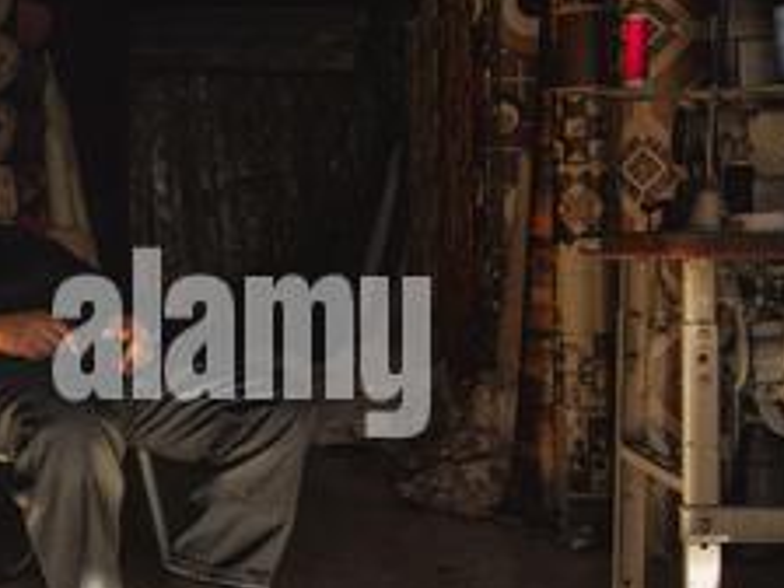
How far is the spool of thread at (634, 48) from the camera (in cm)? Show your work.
Edges: (635, 11), (635, 86)
Physical span ≈ 17.6 cm
Span in pixels = 86 - 11 = 75 px
Focal length ≈ 1280 px
Depth = focal length * physical span / span in pixels = 1280 * 17.6 / 75 = 300.4 cm
